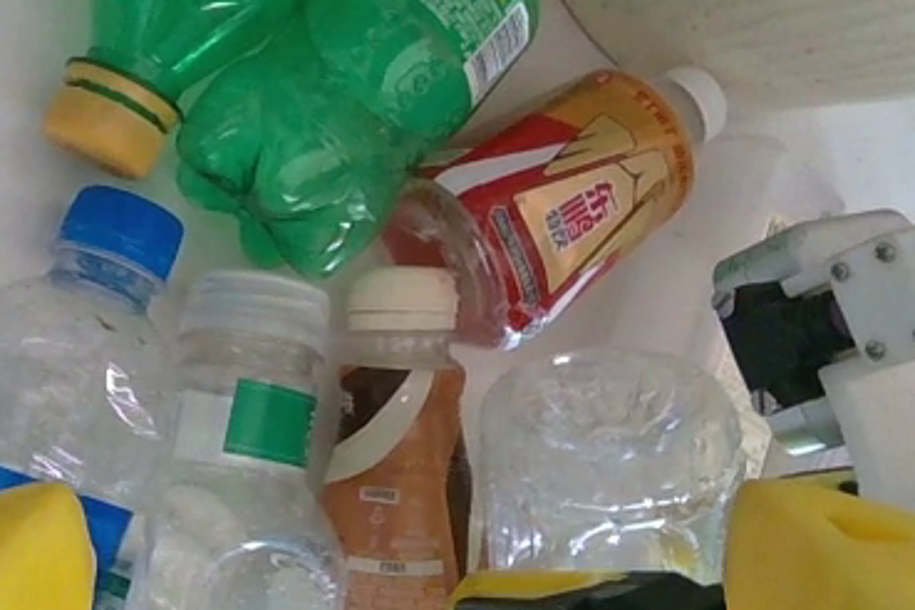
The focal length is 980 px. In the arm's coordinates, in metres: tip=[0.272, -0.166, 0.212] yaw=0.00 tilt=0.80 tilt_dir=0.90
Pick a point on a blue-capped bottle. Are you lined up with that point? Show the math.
Blue-capped bottle: pixel (68, 321)
Going straight down, the gripper lands at: (51, 412)
Gap right in the picture ~ 0.006 m
Gap up in the picture ~ 0.020 m
Picture right, in the arm's axes = (cos(yaw), sin(yaw)) = (cos(0.00), sin(0.00)) = (1.000, 0.000)
Picture up, in the arm's axes = (-sin(yaw), cos(yaw)) = (0.000, 1.000)
Move = gap right * picture right + gap up * picture up = 0.006 * (1.000, 0.000) + 0.020 * (0.000, 1.000) = (0.006, 0.020) m
New position = tip + move = (0.272, -0.166) + (0.006, 0.020) = (0.278, -0.146) m
Length of the move = sqrt(0.006**2 + 0.020**2) = 0.021 m
Lined up (within 0.02 m)? 0.021 >= 0.02, so no
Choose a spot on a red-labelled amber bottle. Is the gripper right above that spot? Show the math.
Red-labelled amber bottle: pixel (551, 194)
Going straight down, the gripper lands at: (51, 412)
Gap right in the picture ~ 0.137 m
Gap up in the picture ~ 0.055 m
Picture right, in the arm's axes = (cos(yaw), sin(yaw)) = (cos(0.00), sin(0.00)) = (1.000, 0.000)
Picture up, in the arm's axes = (-sin(yaw), cos(yaw)) = (0.000, 1.000)
Move = gap right * picture right + gap up * picture up = 0.137 * (1.000, 0.000) + 0.055 * (0.000, 1.000) = (0.137, 0.055) m
New position = tip + move = (0.272, -0.166) + (0.137, 0.055) = (0.409, -0.111) m
Length of the move = sqrt(0.137**2 + 0.055**2) = 0.148 m
Lined up (within 0.02 m)? 0.148 >= 0.02, so no
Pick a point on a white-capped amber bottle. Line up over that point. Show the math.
White-capped amber bottle: pixel (390, 519)
Going straight down, the gripper lands at: (51, 412)
Gap right in the picture ~ 0.089 m
Gap up in the picture ~ -0.034 m
Picture right, in the arm's axes = (cos(yaw), sin(yaw)) = (cos(0.00), sin(0.00)) = (1.000, 0.000)
Picture up, in the arm's axes = (-sin(yaw), cos(yaw)) = (0.000, 1.000)
Move = gap right * picture right + gap up * picture up = 0.089 * (1.000, 0.000) + (-0.034) * (0.000, 1.000) = (0.089, -0.034) m
New position = tip + move = (0.272, -0.166) + (0.089, -0.034) = (0.361, -0.200) m
Length of the move = sqrt(0.089**2 + (-0.034)**2) = 0.095 m
Lined up before moving (within 0.02 m)? 0.095 >= 0.02, so no
